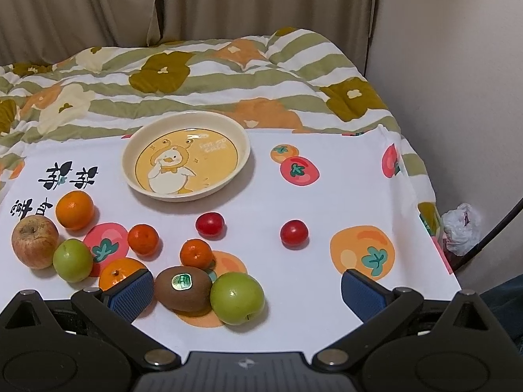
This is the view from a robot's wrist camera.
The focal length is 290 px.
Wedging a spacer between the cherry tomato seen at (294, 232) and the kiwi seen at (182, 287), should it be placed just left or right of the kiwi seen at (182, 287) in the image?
right
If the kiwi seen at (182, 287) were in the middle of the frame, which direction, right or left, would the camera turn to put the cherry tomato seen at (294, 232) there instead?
right
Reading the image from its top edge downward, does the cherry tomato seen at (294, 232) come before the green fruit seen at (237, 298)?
yes
